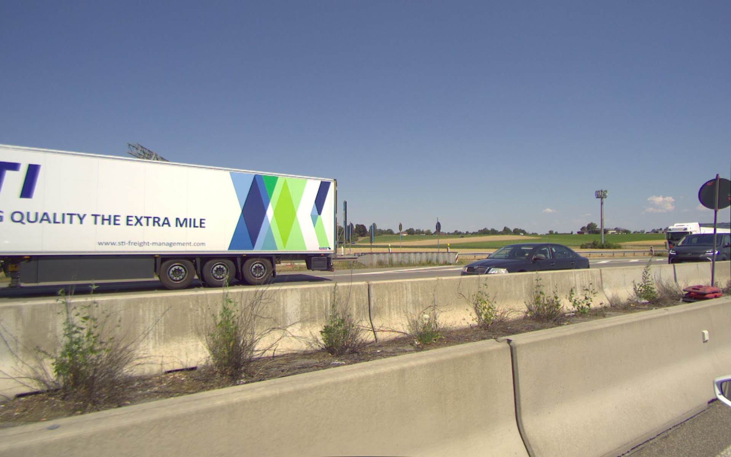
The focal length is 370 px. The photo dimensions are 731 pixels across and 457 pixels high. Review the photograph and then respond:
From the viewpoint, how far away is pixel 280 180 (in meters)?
14.0

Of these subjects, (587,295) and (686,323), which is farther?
(587,295)

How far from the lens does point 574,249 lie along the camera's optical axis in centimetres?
1181

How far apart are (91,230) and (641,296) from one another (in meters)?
15.0

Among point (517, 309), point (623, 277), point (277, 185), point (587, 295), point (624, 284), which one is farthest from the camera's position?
point (277, 185)

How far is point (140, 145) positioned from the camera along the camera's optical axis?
2100cm

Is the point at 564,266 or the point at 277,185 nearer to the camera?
the point at 564,266

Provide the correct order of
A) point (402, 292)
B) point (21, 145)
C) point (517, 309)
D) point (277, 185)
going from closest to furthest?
point (402, 292) → point (517, 309) → point (21, 145) → point (277, 185)

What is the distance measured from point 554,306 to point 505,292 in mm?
935

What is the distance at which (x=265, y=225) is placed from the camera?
1370 centimetres

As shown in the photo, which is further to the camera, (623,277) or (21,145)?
(21,145)

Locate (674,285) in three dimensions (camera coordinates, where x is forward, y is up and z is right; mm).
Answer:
(9743, -1352, 7967)

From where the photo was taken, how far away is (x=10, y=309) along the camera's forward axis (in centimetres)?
801

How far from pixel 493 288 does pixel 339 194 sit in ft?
31.7

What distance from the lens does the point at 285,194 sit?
1409cm

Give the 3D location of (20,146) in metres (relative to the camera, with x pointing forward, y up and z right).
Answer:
(10.32, 2.23, -9.57)

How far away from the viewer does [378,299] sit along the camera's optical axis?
5436 mm

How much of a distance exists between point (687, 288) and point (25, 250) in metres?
17.1

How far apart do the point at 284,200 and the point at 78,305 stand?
7086 millimetres

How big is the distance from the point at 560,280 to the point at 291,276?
11.0m

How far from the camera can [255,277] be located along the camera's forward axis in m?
15.6

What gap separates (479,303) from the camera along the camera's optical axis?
20.6 ft

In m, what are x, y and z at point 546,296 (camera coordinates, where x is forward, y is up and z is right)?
(6.66, -1.12, 3.17)
